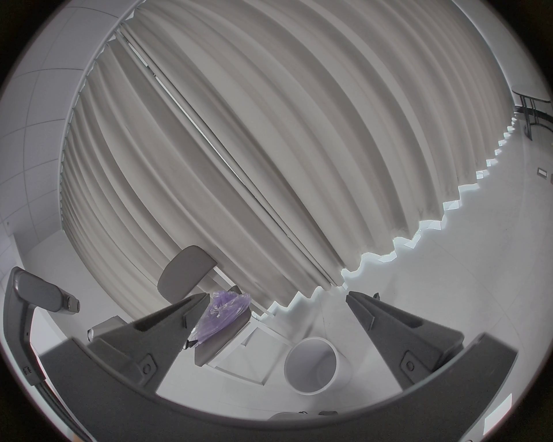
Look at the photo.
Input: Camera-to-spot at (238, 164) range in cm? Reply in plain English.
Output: Relative to the camera, the spot at (238, 164) sits at a depth of 62.5 centimeters.
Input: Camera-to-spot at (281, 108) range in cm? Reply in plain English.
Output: Relative to the camera, the spot at (281, 108) sits at a depth of 55.4 centimeters.
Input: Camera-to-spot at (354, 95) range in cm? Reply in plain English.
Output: Relative to the camera, the spot at (354, 95) sits at a depth of 46.6 centimeters.
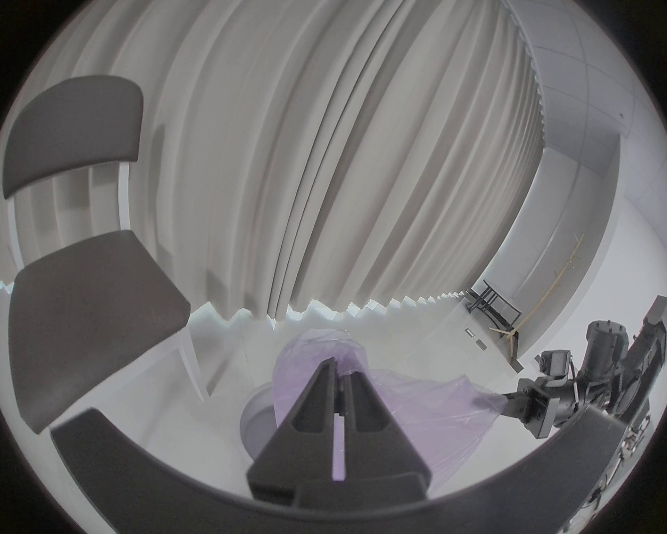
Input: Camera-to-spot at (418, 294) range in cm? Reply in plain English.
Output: Relative to the camera, the spot at (418, 294) sits at a depth of 149.2 centimeters.
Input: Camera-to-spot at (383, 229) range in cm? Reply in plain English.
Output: Relative to the camera, the spot at (383, 229) sits at a depth of 77.9 centimeters.
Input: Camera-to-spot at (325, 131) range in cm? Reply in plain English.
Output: Relative to the camera, the spot at (325, 131) sits at a depth of 43.7 centimeters.
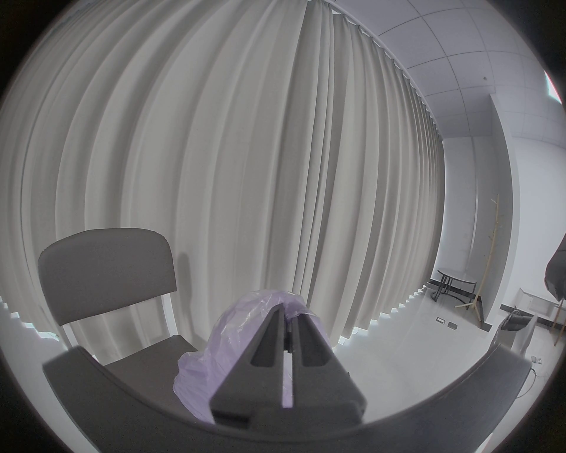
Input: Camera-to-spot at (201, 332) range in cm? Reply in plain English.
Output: Relative to the camera, the spot at (201, 332) sits at a depth of 51.0 centimeters.
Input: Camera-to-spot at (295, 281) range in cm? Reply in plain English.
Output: Relative to the camera, the spot at (295, 281) sits at a depth of 64.0 centimeters.
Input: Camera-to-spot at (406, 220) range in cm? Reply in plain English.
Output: Relative to the camera, the spot at (406, 220) sits at a depth of 114.1 centimeters.
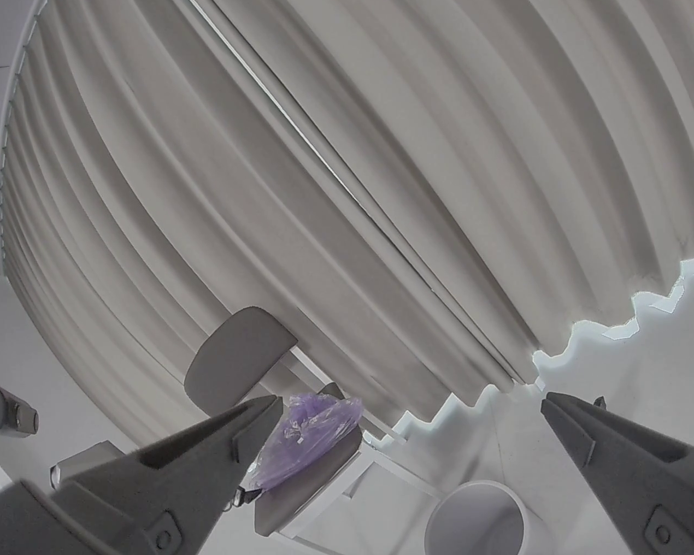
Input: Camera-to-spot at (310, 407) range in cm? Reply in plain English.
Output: Relative to the camera, the spot at (310, 407) sits at a depth of 77.7 centimeters.
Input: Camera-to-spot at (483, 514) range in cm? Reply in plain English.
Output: Relative to the camera, the spot at (483, 514) sits at a depth of 51.9 centimeters.
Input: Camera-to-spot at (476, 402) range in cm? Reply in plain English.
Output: Relative to the camera, the spot at (476, 402) sits at a depth of 91.7 centimeters.
